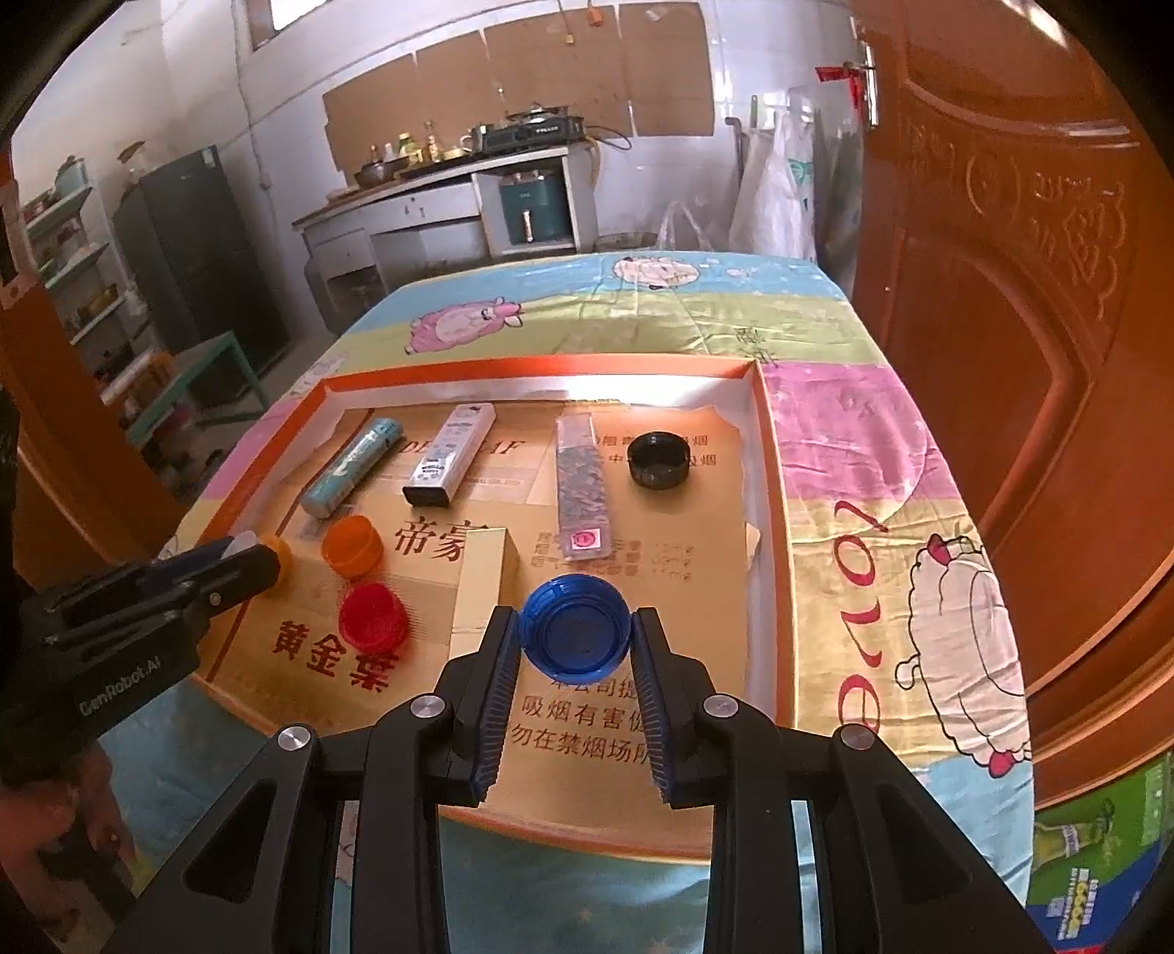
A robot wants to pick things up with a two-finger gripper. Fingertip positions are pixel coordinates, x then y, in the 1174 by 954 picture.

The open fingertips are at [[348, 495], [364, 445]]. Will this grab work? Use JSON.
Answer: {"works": false, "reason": "too_narrow"}

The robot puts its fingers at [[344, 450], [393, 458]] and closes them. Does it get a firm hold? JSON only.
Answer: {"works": true}

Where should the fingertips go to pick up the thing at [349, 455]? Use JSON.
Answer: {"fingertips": [[330, 453], [388, 487]]}

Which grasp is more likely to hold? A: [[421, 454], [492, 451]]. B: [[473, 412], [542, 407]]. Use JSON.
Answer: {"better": "A", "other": "finger_hits_object"}

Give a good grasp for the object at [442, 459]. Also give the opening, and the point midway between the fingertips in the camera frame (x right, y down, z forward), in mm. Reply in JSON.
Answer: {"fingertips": [[420, 453], [492, 453]], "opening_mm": 46, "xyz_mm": [-68, -28, 243]}

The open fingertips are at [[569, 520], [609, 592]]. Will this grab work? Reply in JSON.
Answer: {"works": false, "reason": "finger_hits_object"}

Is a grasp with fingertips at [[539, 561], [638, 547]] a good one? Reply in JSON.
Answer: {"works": true}

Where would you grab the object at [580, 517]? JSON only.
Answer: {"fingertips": [[537, 492], [624, 480]]}

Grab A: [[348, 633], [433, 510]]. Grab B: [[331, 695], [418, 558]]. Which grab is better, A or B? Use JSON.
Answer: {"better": "B", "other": "finger_hits_object"}

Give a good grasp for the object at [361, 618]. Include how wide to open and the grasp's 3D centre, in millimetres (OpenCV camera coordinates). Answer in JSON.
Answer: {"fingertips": [[339, 666], [417, 584]], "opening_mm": 52, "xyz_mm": [-87, 53, 179]}

